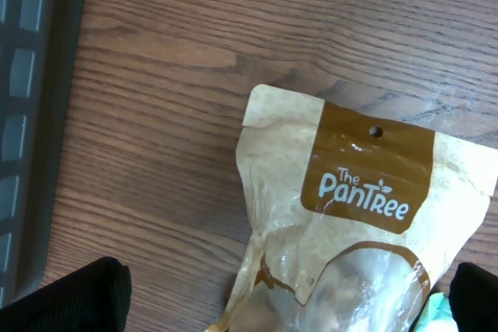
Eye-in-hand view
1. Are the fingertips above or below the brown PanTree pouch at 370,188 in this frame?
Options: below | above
below
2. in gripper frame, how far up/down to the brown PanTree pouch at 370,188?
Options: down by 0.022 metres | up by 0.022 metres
down by 0.022 metres
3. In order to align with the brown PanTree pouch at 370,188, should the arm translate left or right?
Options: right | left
right
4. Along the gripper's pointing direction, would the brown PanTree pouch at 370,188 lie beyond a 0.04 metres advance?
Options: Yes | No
Yes
